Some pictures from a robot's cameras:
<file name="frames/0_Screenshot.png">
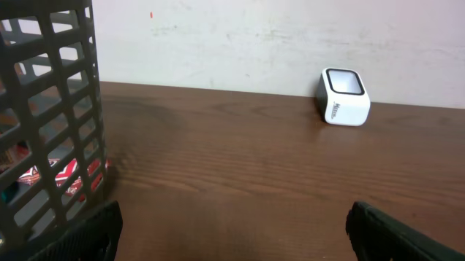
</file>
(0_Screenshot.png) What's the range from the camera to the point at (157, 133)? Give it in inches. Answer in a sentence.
I'd estimate 17 in.
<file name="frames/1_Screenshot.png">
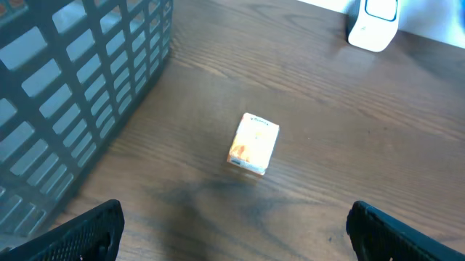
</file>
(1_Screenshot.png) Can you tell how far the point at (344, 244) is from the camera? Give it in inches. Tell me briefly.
Close to 11 in.
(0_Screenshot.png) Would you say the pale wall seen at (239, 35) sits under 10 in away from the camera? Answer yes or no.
No
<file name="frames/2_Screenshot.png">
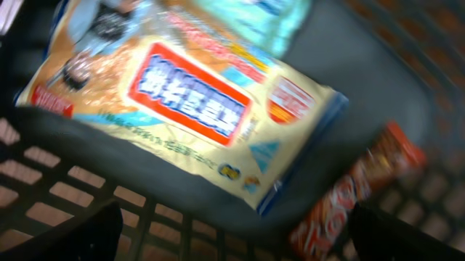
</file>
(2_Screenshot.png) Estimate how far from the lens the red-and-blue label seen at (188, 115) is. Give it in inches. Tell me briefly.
Close to 7 in.
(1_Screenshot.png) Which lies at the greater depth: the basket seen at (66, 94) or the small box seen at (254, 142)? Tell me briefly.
The small box, by depth.
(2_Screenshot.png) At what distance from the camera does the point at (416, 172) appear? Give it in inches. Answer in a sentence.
Its depth is about 9 in.
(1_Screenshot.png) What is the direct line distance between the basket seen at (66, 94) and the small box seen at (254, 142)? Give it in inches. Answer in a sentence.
It's about 8 in.
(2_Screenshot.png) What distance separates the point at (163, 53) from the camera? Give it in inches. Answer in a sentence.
It's roughly 6 in from the lens.
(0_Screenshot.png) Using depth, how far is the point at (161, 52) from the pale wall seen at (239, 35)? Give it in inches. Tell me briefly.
About 7 in, straight-line.
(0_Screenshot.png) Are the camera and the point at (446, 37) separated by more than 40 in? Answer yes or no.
No
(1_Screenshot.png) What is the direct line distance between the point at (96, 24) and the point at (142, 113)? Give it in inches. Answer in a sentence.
The distance is about 7 in.
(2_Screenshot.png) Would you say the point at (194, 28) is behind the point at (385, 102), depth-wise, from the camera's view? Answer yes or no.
No
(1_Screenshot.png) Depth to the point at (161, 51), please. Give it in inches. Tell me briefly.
Maybe 13 in.
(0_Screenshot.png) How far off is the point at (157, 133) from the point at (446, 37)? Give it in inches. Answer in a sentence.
I get 26 in.
